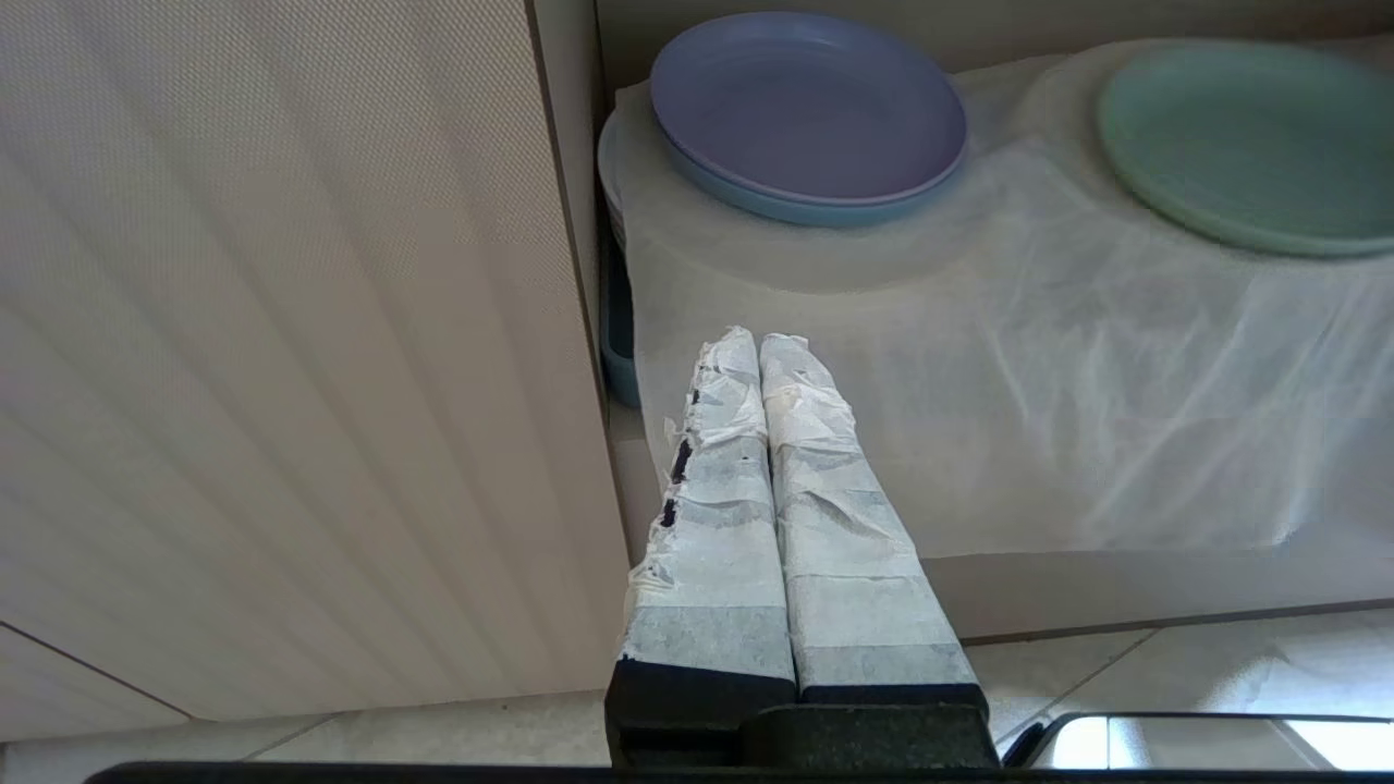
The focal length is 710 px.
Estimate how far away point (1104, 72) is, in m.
0.504
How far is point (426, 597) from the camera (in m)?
0.512
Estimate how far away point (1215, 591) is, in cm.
63.7
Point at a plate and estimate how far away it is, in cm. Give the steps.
Location: (806, 107)
Edge pixels: (651, 92), (965, 125)
Span in the image = √((965 - 651)² + (125 - 92)²) = 316 px
True span ≈ 19.6 cm
Depth = focal length · true span / span in the image = 710 · 19.6 / 316 = 44.0 cm
